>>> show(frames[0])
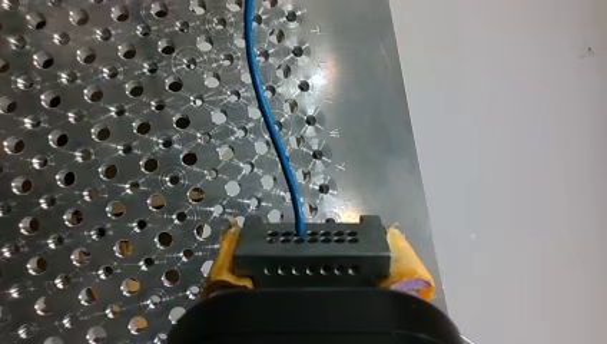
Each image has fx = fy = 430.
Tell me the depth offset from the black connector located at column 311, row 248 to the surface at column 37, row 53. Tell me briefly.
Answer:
The surface at column 37, row 53 is 102 millimeters farther back.
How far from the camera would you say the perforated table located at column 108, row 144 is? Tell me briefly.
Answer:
Depth: 222 millimeters.
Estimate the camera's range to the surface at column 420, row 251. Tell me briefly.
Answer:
It's about 258 millimeters away.
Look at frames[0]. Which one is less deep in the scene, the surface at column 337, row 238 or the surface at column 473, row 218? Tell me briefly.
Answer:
The nearer one is the surface at column 337, row 238.
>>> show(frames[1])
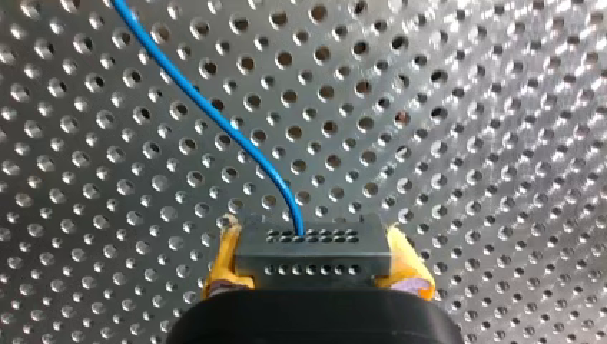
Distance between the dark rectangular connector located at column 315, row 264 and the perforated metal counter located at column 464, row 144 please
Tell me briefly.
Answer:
About 160 millimeters, straight-line.
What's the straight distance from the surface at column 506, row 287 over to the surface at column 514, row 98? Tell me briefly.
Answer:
Straight line: 125 millimeters.
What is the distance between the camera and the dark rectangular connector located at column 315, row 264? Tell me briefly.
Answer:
The depth is 118 millimeters.
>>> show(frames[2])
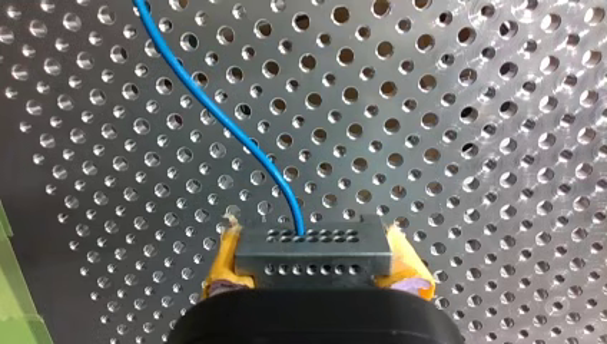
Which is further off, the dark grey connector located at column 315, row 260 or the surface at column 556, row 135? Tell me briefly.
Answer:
My answer is the surface at column 556, row 135.
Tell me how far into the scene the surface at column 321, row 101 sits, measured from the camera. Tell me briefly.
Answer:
It's about 237 millimeters away.
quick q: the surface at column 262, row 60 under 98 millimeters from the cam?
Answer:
No
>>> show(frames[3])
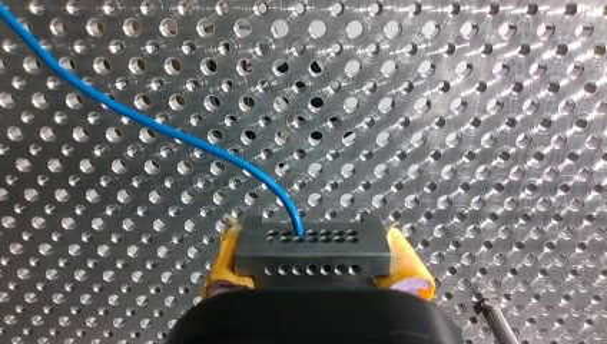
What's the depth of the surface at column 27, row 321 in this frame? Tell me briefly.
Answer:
Roughly 315 millimeters from the viewpoint.
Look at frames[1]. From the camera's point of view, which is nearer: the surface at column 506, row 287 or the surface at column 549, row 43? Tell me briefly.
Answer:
The surface at column 549, row 43, by the look of it.
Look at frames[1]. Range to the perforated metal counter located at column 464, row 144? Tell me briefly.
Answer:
I'd estimate 245 millimeters.
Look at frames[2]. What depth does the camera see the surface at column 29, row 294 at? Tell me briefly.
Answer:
About 303 millimeters from the camera.
